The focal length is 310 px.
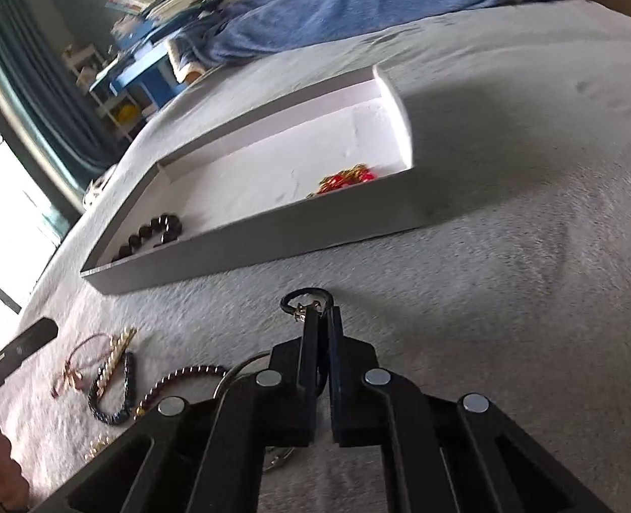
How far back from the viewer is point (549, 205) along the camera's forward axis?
0.423 ft

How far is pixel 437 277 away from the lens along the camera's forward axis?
135 millimetres

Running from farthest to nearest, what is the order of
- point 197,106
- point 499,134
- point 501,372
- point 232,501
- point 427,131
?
point 197,106
point 427,131
point 499,134
point 501,372
point 232,501

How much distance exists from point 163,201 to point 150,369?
0.766 feet

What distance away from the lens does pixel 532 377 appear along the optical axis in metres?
0.09

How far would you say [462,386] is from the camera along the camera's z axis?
99 millimetres

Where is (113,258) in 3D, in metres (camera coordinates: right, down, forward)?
(-0.204, 0.004, 0.267)

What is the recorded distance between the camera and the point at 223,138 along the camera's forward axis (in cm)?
32.5

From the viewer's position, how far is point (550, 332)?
0.09m

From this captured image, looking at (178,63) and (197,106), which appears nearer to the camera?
(197,106)

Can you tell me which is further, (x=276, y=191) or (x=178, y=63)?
(x=178, y=63)

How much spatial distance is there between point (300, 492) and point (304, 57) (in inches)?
29.22

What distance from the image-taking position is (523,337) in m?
0.10

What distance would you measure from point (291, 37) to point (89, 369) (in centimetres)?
96.8

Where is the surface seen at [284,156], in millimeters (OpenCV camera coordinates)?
(-29, -91, 272)

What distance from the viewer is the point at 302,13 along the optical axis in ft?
2.43

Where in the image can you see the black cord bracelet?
(305, 303)

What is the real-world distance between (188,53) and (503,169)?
108.8 cm
